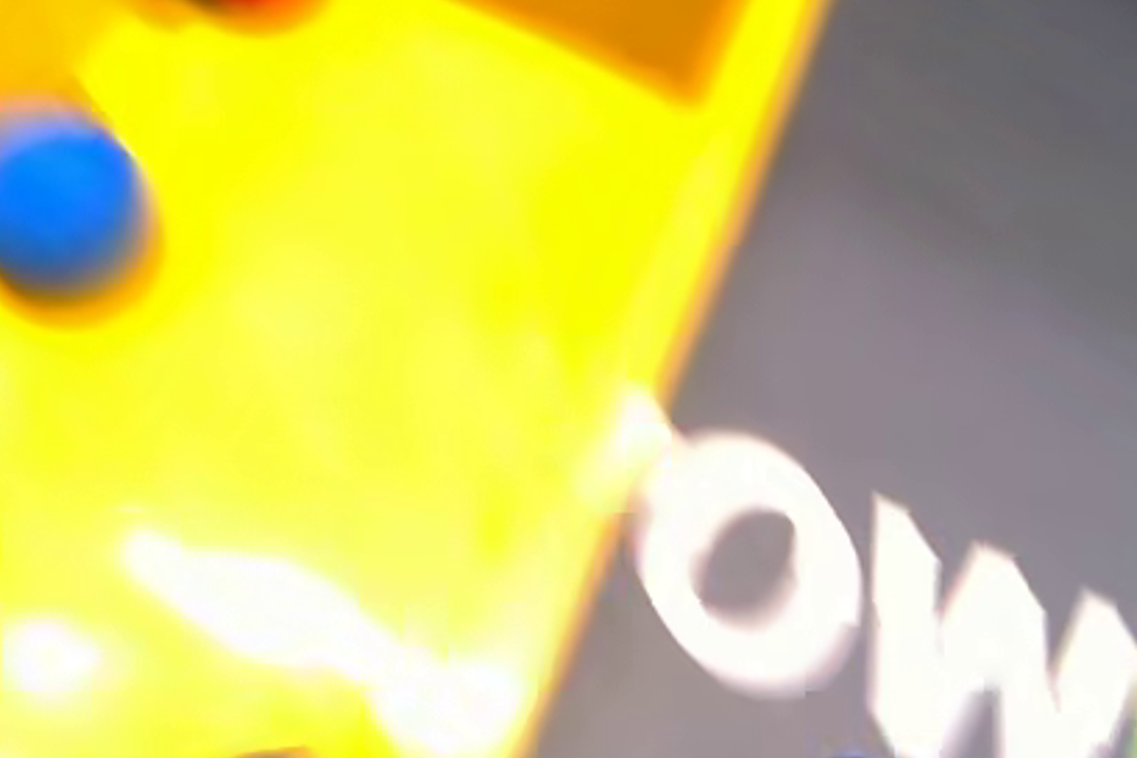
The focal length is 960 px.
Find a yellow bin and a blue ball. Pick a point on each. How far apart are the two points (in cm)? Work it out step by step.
Yellow bin: pixel (1, 561), depth ≈ 17.8 cm
Blue ball: pixel (51, 204), depth ≈ 18.1 cm
Difference across the image ≈ 6.6 cm
Depth difference = 18.1 - 17.8 = 0.3 cm
Straight-line distance = √(difference across the image² + depth difference²) = √(6.6² + 0.3²) = 6.6 cm
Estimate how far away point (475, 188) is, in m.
0.223
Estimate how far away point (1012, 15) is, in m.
0.276
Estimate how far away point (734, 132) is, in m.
0.176
